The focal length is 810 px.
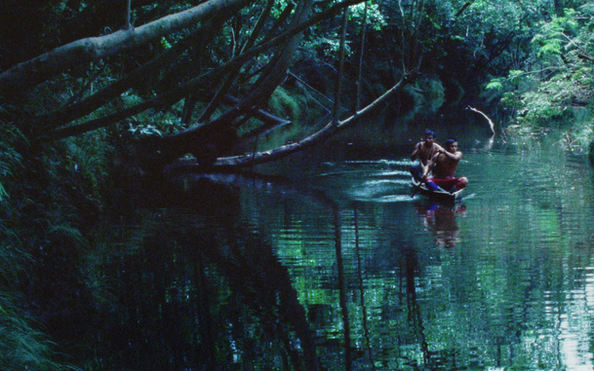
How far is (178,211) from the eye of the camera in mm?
13690

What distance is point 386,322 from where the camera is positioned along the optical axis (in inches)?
270

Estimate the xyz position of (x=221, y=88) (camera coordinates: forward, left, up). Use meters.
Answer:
(12.42, 1.11, 1.45)

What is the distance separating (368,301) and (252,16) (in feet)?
29.0

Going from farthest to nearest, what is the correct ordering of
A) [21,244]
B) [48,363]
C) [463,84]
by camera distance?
[463,84], [21,244], [48,363]

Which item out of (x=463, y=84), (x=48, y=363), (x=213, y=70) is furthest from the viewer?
(x=463, y=84)

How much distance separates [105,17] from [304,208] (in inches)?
266

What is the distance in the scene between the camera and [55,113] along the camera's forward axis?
7500 millimetres

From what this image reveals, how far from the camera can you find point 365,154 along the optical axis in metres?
23.0

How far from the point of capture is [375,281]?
27.4 feet

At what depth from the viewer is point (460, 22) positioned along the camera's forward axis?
35.3 meters

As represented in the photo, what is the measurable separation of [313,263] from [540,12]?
963 inches

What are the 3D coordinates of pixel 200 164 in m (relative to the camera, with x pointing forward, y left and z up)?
(17.82, 2.06, 0.45)

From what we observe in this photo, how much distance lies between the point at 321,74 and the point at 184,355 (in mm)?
29993

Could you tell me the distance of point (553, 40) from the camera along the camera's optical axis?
22.3 metres

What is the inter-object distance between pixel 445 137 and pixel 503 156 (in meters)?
5.52

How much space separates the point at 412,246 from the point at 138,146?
7.05 metres

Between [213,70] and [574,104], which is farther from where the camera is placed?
[574,104]

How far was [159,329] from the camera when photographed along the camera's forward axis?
6.83 m

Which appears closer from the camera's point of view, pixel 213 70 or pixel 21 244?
pixel 21 244

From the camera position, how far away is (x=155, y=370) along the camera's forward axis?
585cm

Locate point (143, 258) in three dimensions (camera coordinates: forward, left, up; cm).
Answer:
(975, 179, -87)

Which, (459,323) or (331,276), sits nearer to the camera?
(459,323)
